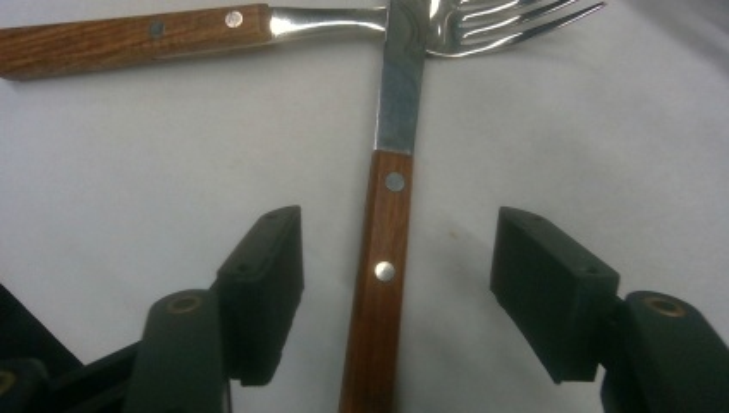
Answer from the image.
**Now find how far the surface at x=427, y=31 is from the fork at x=258, y=30. I need it in inches.**
roughly 2.2 inches

**I'm wondering how far the surface at x=492, y=334 is from the surface at x=525, y=140. I need it in inches.**
roughly 2.6 inches

**what is distance of the fork at x=258, y=30 to the camera
I need it in inches.**
roughly 4.8 inches

